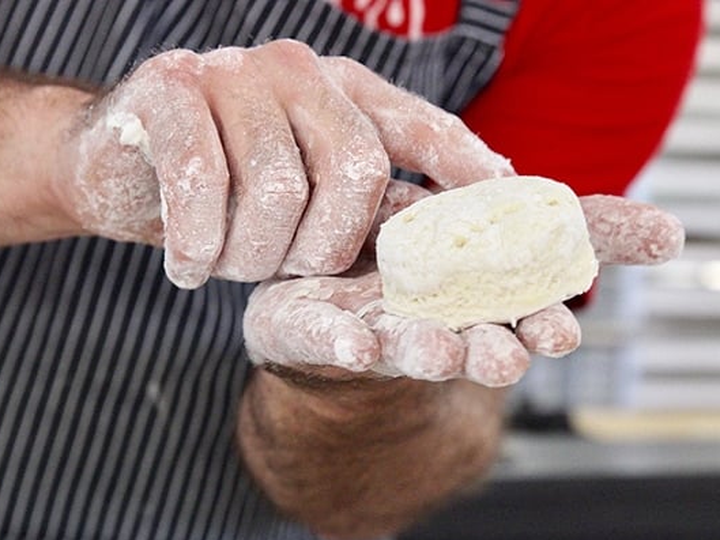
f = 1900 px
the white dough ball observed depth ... 0.59 metres
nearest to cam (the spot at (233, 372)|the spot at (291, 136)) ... The spot at (291, 136)
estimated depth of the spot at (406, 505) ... 0.81 metres
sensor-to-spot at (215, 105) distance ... 0.57 metres
